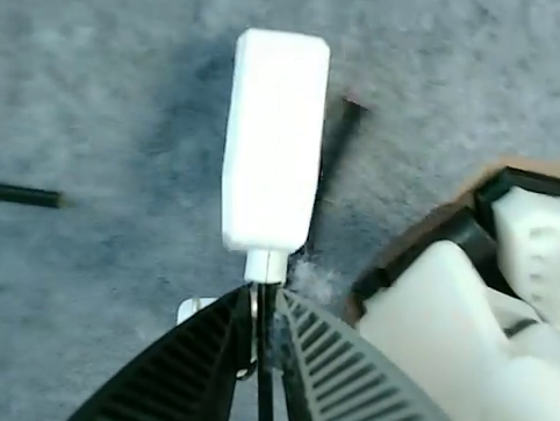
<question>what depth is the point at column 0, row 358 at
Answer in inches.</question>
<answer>7.4 inches</answer>
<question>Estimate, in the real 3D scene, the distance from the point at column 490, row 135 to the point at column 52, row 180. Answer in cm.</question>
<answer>13.6 centimetres</answer>
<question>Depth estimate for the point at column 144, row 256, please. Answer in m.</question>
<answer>0.175 metres</answer>
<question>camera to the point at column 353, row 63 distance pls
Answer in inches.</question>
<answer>6.1 inches</answer>
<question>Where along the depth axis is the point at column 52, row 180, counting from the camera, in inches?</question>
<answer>6.5 inches</answer>
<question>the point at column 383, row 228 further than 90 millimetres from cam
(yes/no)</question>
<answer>Yes</answer>
